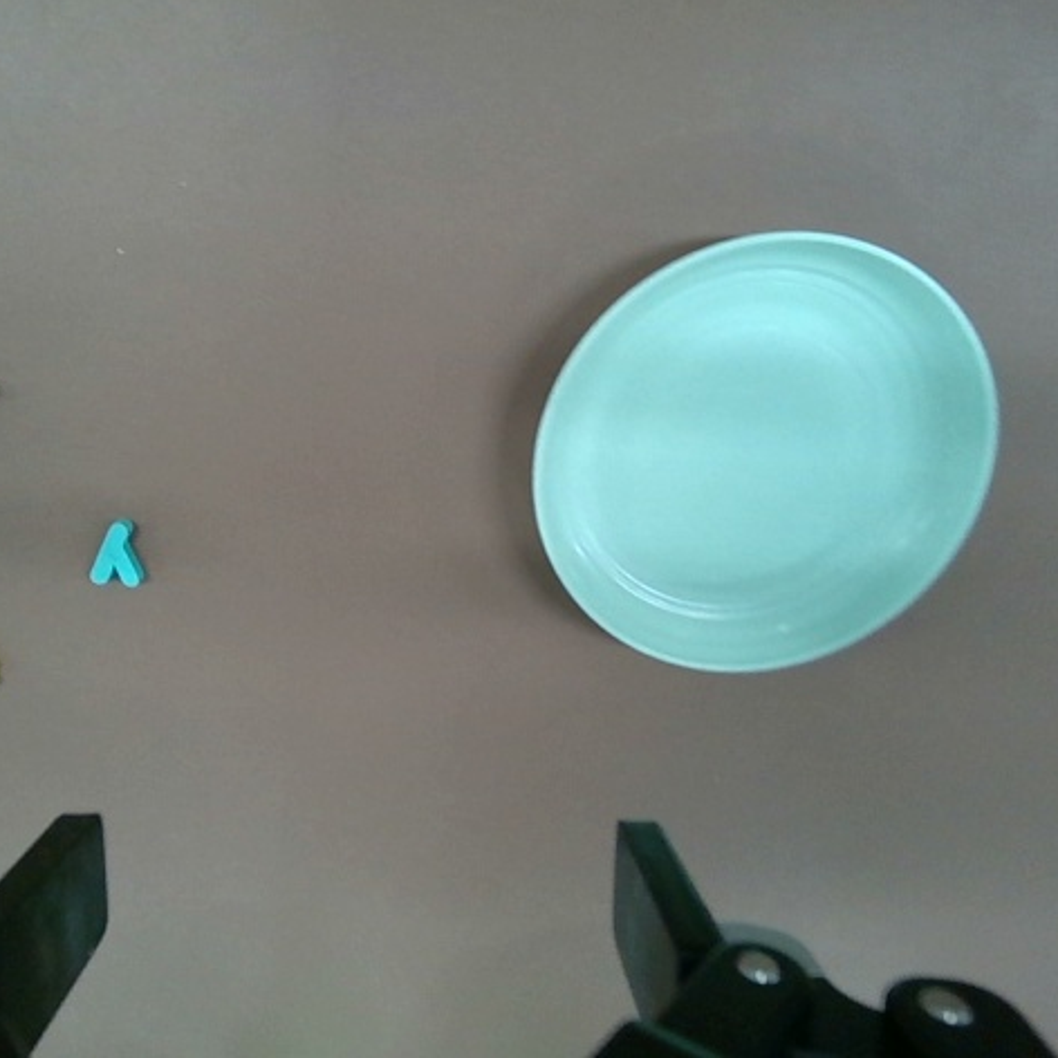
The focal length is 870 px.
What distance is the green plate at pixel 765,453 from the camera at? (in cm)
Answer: About 39.5 centimeters
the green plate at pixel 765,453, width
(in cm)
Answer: About 19.6 centimeters
